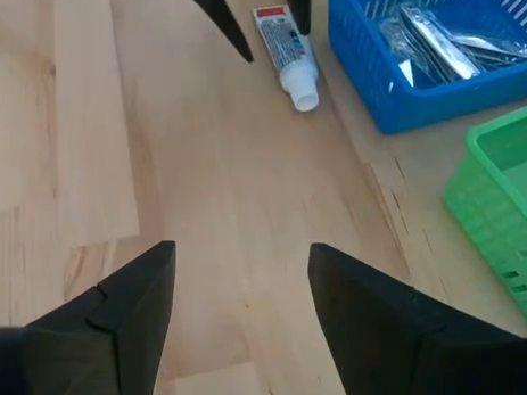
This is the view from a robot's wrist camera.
How far do the arm's fingertips sit from the red label (millimeters)?
Answer: 229
